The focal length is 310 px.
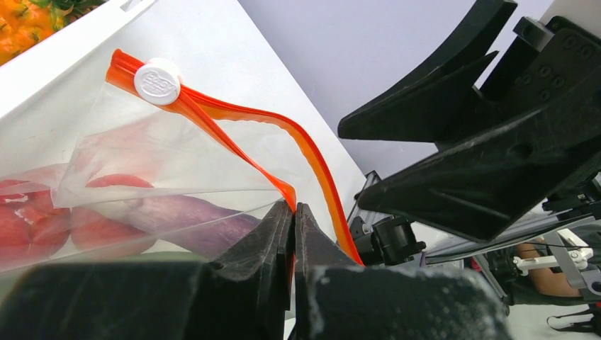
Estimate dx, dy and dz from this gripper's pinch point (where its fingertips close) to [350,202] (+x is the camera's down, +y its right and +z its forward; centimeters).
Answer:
(5.0, 11.1, 56.9)

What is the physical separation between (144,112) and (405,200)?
0.792 feet

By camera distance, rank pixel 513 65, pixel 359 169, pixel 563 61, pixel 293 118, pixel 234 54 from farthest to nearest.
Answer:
1. pixel 359 169
2. pixel 293 118
3. pixel 234 54
4. pixel 513 65
5. pixel 563 61

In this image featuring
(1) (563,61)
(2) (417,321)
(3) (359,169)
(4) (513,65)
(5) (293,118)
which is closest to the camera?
(2) (417,321)

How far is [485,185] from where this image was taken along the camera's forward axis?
0.499 feet

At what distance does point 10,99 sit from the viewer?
188 mm

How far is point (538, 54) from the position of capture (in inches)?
6.30

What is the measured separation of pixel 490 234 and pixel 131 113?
0.29 m

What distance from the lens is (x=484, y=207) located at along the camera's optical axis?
161 millimetres

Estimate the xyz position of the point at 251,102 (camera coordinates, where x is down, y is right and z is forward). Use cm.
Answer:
(-14.1, -10.5, 60.8)

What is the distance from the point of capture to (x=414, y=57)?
2.279ft

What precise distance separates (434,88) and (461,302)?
18.6cm

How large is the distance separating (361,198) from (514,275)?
1.58 metres

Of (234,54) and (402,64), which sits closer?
(234,54)

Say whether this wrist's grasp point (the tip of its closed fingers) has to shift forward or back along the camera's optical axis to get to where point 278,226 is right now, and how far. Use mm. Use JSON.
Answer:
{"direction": "back", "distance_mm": 41}

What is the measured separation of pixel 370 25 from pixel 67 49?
0.62 meters

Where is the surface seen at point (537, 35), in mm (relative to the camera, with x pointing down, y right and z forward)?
(-73, 123, 160)

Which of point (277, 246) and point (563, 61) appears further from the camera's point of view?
point (563, 61)

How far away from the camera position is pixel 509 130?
13.4cm

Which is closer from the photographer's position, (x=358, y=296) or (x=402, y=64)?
(x=358, y=296)

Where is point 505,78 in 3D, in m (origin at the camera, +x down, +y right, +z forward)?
(-0.056, 0.119, 0.180)

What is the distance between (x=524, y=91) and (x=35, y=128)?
0.43 m

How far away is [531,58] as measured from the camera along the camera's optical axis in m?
0.17

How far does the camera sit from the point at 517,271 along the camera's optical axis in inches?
53.87

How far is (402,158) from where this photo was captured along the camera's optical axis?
2.734 ft

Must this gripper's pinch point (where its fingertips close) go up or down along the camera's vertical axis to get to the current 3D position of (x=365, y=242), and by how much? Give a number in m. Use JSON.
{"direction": "down", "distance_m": 0.113}

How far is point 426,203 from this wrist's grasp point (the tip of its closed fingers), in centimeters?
7.1
